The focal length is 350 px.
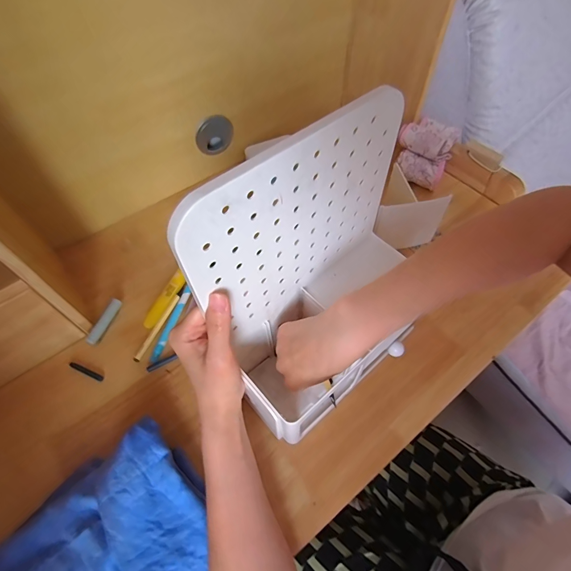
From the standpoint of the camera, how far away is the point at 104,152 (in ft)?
1.646

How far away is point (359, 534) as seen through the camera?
547 millimetres

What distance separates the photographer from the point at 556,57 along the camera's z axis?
62.8cm

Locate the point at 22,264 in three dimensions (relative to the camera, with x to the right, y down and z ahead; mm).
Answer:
(-260, -21, 346)

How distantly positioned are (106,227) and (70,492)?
36.9 centimetres

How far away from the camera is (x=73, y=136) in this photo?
1.543 ft

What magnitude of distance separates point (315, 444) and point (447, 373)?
18.5cm

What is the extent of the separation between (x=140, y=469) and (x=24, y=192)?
1.256 feet

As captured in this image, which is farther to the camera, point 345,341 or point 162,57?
point 162,57

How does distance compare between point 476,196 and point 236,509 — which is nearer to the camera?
point 236,509

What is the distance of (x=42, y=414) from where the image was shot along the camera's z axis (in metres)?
0.413

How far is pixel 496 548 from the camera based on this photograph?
1.342ft

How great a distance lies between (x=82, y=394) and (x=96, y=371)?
0.030m

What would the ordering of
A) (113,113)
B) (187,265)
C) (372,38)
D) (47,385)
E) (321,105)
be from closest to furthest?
(187,265)
(47,385)
(113,113)
(372,38)
(321,105)

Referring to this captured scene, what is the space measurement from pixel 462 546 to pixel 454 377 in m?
0.223

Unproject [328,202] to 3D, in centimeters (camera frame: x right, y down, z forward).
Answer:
(3.8, -7.2, 30.3)

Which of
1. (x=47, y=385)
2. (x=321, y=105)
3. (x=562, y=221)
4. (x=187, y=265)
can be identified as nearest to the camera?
(x=187, y=265)

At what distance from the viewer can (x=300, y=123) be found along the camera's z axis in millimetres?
691

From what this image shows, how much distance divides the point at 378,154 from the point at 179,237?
196 millimetres

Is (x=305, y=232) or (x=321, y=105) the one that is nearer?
(x=305, y=232)

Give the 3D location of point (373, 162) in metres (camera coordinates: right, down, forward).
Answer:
(0.079, -0.111, 0.314)

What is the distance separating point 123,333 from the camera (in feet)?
1.512

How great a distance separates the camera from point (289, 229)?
0.951ft
